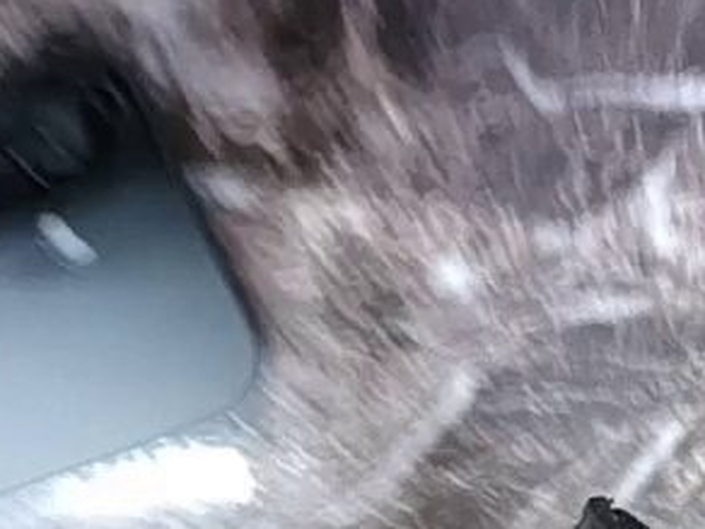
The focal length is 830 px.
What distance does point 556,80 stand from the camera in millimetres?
140

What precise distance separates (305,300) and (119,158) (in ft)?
0.13

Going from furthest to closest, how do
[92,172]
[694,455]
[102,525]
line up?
1. [694,455]
2. [102,525]
3. [92,172]

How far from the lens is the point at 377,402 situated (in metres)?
0.15

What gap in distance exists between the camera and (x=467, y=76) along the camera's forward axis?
13.7 cm

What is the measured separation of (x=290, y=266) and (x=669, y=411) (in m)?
0.09

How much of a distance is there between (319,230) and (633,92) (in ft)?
0.20

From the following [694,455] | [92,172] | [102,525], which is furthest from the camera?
[694,455]

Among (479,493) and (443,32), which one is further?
(479,493)

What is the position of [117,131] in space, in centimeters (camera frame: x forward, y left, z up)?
(12.8, 3.8, 2.1)

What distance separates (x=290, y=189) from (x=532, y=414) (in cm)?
6.7

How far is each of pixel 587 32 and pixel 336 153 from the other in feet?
0.16

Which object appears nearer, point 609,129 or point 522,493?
point 609,129

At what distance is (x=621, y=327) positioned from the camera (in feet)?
0.52

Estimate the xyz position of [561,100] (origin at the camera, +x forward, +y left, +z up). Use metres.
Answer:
(0.142, -0.037, 0.028)

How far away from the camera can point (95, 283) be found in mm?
137

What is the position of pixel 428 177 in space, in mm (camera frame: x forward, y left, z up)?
(142, -13, 15)

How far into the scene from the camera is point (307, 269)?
143 mm

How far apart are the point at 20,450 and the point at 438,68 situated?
0.337ft

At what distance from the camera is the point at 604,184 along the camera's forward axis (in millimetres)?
149

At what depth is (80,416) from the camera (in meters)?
0.14

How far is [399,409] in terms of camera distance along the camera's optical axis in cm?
15.6

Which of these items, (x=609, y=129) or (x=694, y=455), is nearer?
(x=609, y=129)
